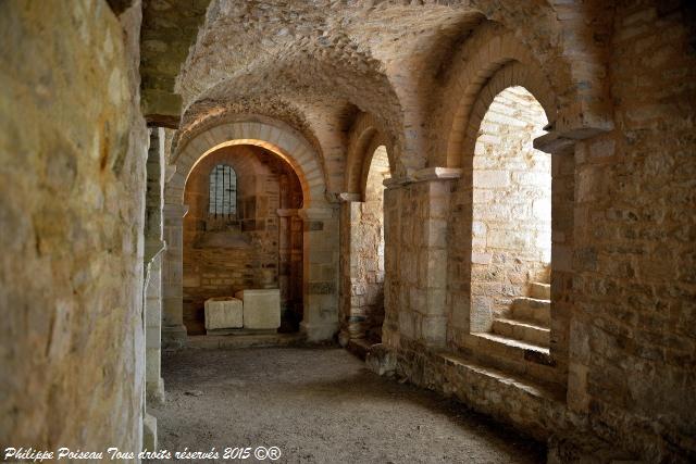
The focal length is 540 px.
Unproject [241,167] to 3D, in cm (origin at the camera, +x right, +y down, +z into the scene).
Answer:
(-220, -133, 1130)

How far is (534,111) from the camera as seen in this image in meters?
5.47

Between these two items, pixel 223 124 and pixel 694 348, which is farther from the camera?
pixel 223 124

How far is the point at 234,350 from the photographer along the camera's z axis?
27.7ft

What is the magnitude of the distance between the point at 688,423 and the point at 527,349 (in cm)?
165

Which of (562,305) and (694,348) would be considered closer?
(694,348)

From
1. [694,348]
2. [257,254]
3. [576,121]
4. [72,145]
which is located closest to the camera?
[72,145]

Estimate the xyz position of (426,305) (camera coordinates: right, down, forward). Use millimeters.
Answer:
(867, 813, 5984)

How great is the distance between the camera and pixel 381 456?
4074 mm

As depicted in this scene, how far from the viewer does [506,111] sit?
540cm

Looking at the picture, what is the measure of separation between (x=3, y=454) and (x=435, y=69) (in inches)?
221

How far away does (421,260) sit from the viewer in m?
6.10

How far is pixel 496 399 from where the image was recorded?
4770mm

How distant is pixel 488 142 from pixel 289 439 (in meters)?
3.39

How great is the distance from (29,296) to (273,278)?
1032 cm

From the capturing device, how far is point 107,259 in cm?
167

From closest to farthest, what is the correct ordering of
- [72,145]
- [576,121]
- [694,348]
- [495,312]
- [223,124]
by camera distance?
[72,145] → [694,348] → [576,121] → [495,312] → [223,124]

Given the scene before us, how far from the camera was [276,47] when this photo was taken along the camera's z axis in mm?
5219

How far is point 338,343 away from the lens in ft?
28.9

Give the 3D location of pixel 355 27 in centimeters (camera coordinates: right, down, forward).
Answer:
(6, -186, 494)

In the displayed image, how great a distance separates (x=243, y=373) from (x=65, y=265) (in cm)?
591

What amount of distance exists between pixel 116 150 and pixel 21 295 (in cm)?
86
